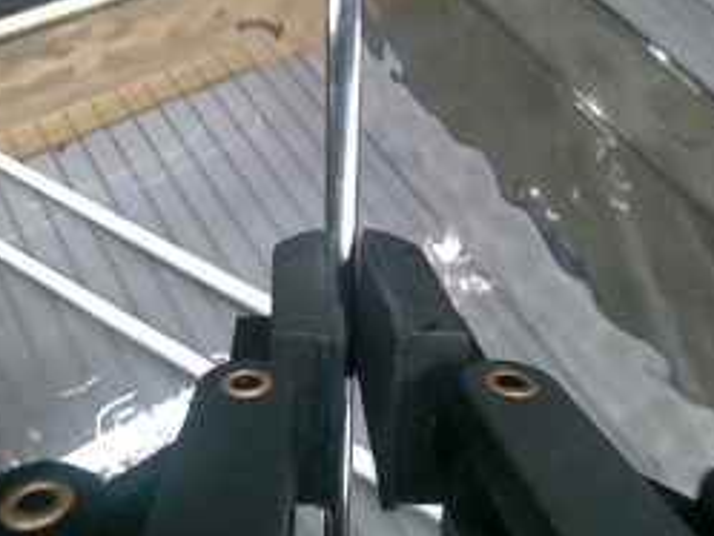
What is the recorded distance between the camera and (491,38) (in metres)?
0.156

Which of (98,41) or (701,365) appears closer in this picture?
(701,365)

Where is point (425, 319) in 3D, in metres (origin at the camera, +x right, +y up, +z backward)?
(0.008, -0.006, -0.081)

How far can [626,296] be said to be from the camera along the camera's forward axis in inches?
6.29

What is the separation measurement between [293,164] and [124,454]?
10.7 centimetres

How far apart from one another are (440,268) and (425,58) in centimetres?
6.4

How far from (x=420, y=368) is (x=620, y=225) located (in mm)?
92

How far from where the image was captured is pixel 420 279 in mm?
90

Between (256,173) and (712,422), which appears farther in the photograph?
(256,173)

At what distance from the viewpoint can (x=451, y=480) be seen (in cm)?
7.8

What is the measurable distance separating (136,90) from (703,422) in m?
0.201

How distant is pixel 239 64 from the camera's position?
231mm

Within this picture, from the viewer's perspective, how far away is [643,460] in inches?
6.88

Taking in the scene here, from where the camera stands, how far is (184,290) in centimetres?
18.5

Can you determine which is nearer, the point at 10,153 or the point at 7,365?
the point at 7,365

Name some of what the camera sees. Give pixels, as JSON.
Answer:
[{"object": "thin metal chopstick", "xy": [342, 73]}]

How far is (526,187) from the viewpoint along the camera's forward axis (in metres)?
0.171

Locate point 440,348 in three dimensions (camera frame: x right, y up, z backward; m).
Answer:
(0.010, -0.010, -0.078)
